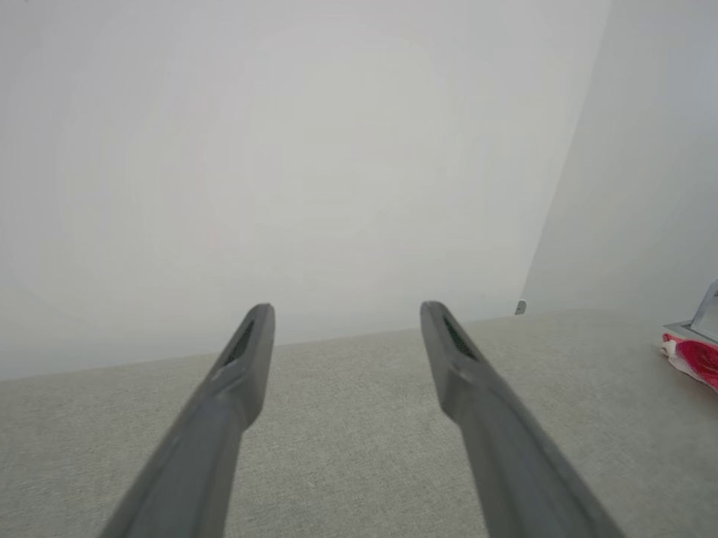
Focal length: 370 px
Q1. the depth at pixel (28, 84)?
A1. That's 31.1 cm.

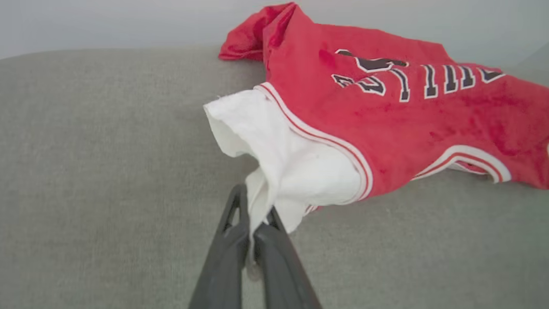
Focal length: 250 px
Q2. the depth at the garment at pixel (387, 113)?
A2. That's 23.6 cm.

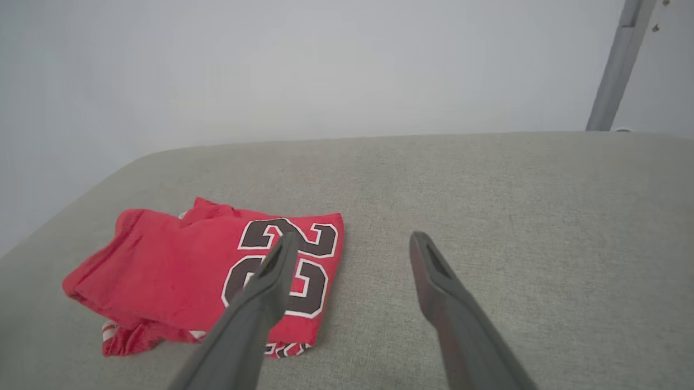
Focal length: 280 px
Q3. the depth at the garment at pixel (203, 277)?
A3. That's 22.5 cm.

